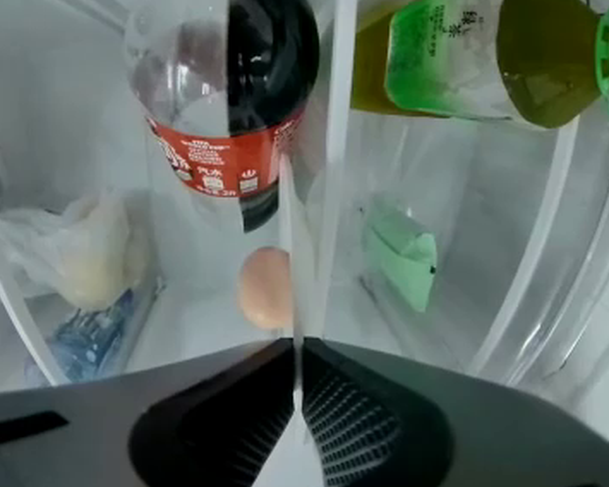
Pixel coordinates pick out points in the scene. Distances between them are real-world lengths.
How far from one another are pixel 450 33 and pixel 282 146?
0.381 feet

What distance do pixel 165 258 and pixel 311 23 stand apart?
1.350ft

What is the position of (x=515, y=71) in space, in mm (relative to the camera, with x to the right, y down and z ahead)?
(105, -82, 90)

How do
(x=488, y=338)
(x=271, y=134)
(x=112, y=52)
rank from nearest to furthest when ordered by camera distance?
1. (x=271, y=134)
2. (x=488, y=338)
3. (x=112, y=52)

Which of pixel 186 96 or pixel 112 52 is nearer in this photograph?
pixel 186 96

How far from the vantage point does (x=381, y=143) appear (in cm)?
35.6

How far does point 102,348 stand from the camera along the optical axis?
0.230m

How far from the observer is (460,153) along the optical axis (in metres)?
0.367

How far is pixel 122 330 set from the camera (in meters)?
0.282

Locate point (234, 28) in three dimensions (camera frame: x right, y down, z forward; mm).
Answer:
(-27, -83, 79)

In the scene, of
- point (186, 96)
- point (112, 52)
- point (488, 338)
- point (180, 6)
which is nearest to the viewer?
point (180, 6)

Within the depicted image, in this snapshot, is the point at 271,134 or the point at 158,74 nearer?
the point at 158,74

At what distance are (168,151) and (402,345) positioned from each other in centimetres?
37.1

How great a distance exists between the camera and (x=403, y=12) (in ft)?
0.451

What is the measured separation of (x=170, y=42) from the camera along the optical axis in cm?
7.8

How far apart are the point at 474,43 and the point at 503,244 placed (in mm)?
360

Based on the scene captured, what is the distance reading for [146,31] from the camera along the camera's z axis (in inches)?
2.98

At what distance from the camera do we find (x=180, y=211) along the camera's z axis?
382mm

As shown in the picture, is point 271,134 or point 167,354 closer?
point 271,134

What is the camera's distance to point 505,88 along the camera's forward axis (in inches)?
3.77

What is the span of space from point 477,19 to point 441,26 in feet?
0.084

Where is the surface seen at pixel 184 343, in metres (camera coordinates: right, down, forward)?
(-0.164, 0.141, 0.329)

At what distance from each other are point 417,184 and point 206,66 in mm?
361
